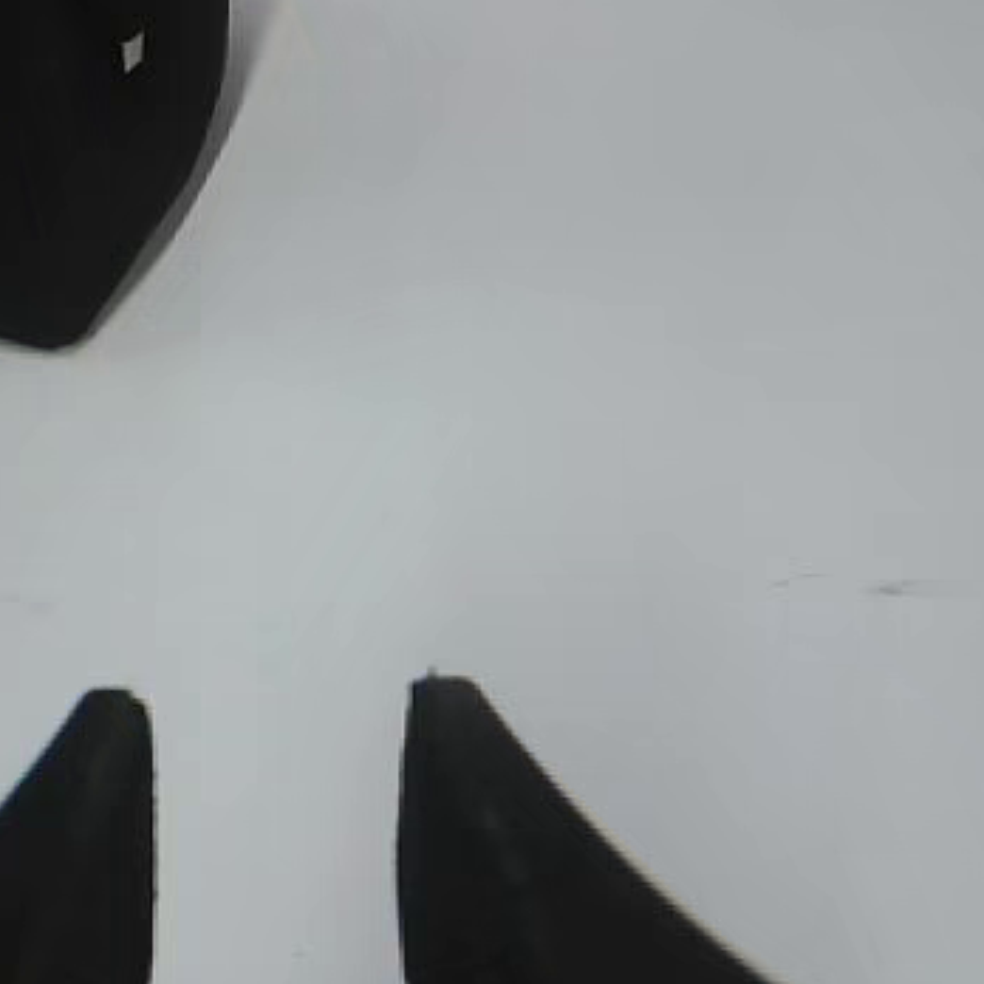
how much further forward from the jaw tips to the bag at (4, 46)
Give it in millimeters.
244 mm
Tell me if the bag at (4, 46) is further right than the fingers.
no
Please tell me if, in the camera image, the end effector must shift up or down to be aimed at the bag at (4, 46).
up
